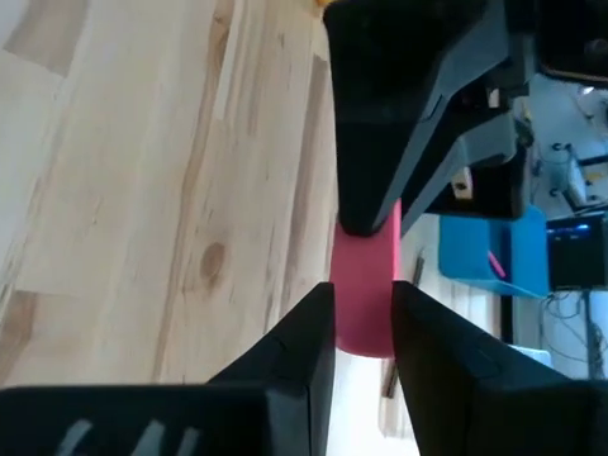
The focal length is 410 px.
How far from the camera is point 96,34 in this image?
0.266m

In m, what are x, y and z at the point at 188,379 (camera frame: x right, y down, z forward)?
(-0.077, 0.101, 0.276)

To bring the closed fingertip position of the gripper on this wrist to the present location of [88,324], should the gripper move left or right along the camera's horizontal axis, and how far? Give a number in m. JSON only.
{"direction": "left", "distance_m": 0.141}

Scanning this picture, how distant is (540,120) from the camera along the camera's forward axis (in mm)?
3252

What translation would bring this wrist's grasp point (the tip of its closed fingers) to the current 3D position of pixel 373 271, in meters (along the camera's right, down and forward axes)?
(0.002, -0.007, 0.002)

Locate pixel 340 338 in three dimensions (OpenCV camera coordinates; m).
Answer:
(0.010, 0.029, 0.107)

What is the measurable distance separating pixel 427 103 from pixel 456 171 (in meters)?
0.046

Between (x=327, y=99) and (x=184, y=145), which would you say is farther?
(x=327, y=99)

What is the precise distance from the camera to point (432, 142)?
0.154m

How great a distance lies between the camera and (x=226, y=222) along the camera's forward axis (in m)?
0.310

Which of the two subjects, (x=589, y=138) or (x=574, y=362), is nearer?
(x=574, y=362)

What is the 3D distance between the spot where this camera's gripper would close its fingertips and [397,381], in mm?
348

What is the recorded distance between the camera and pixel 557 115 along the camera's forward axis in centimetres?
349.4

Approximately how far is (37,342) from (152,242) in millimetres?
83

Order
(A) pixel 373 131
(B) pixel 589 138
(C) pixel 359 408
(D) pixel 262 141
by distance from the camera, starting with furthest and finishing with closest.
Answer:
1. (B) pixel 589 138
2. (C) pixel 359 408
3. (D) pixel 262 141
4. (A) pixel 373 131

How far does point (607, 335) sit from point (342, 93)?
136.38 inches

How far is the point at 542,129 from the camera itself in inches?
127.78

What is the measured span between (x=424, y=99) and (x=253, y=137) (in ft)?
0.764

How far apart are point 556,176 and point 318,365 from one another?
3.837 m

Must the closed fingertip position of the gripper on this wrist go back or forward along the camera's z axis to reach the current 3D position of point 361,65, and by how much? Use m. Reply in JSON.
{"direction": "forward", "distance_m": 0.020}

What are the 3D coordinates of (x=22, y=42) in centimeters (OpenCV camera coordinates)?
(-15.9, -10.5, 23.9)

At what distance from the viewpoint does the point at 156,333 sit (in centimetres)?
26.7

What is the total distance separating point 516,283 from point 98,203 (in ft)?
1.795

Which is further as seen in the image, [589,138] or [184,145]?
[589,138]

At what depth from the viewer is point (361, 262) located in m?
0.111

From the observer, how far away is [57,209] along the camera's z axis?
9.45 inches

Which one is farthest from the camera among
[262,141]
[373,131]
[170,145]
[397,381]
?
[397,381]
